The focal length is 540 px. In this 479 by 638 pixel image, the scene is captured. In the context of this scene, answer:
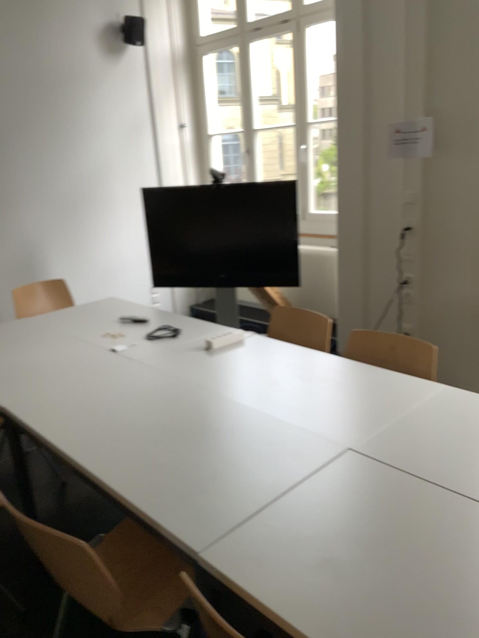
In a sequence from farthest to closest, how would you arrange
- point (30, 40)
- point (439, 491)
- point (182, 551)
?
1. point (30, 40)
2. point (439, 491)
3. point (182, 551)

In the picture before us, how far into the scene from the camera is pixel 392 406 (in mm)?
1874

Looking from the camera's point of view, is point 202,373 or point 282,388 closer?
point 282,388

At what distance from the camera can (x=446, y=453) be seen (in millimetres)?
1556

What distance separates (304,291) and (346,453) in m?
3.25

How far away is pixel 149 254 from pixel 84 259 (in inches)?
26.2

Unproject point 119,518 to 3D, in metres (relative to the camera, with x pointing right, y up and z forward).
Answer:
(-0.52, -0.90, 2.34)

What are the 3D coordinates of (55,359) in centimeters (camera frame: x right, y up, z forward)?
(-87, -22, 255)

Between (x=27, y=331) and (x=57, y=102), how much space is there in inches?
90.8

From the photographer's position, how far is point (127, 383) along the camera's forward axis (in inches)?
86.6

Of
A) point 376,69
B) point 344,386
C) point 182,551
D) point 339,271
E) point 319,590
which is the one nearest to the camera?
point 319,590

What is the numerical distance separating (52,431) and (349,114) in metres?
2.77

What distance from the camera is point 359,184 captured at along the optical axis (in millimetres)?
3639

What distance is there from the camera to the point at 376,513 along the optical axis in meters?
1.33

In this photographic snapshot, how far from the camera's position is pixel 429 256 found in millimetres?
3418

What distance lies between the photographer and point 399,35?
3180 millimetres

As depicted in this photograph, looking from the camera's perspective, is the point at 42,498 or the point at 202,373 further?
the point at 42,498

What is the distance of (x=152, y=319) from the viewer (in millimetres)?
3098

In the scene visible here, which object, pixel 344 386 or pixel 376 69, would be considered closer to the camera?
pixel 344 386

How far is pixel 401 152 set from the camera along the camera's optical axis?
3316mm

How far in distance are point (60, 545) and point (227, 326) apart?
289cm

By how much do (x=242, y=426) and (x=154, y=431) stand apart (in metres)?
0.29

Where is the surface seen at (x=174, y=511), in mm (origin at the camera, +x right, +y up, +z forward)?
(-165, -515, 1390)
